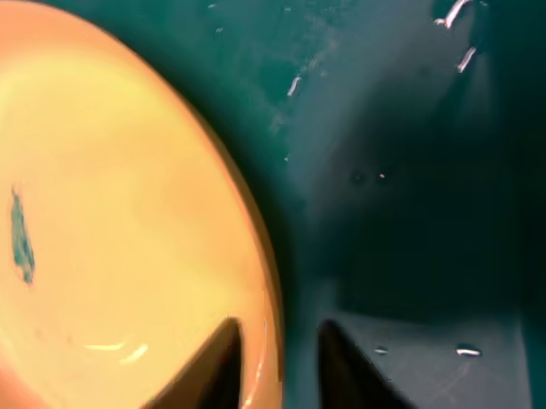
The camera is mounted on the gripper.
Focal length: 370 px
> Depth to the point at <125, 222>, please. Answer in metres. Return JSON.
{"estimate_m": 0.13}
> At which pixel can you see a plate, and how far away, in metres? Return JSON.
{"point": [90, 205], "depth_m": 0.13}
